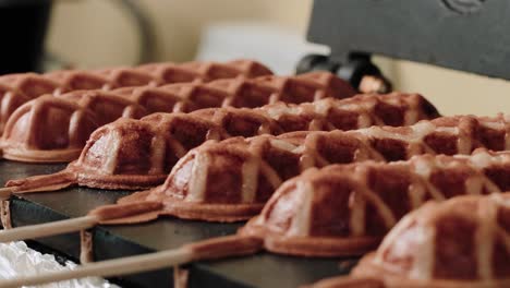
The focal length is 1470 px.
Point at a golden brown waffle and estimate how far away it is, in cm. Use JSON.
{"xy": [185, 133], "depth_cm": 47.4}
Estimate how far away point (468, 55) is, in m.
0.539
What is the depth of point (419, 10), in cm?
56.2
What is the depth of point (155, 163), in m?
0.466
